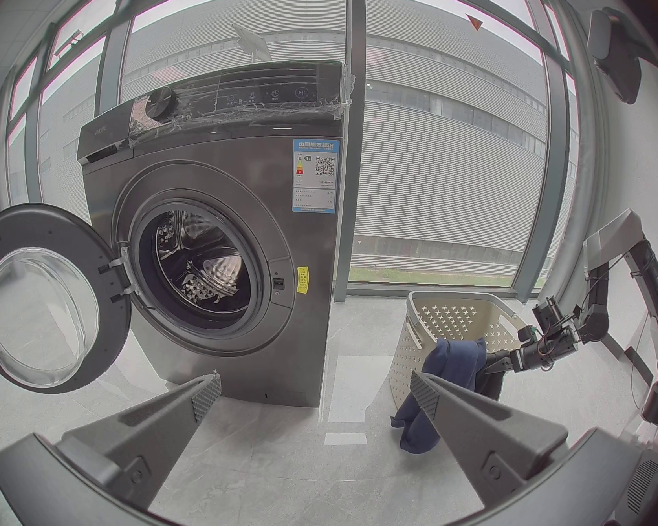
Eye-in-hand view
the grey washing machine located at <249, 208>–the surface at <261, 247> distance:
7.3 cm
straight-line distance the surface at <271, 243> to the surface at <337, 442>:
59.2 cm
the grey washing machine located at <249, 208> distance from viewpoint:
31.6 cm
the surface at <156, 360>-the surface at <271, 243> closer to camera:
the surface at <271, 243>
the surface at <169, 181> depth value:
28.8 cm
closest to lens, the surface at <266, 216> or the surface at <313, 284>:
the surface at <266, 216>
camera distance difference the surface at <337, 442> vs the surface at <261, 247>:
12.2 cm
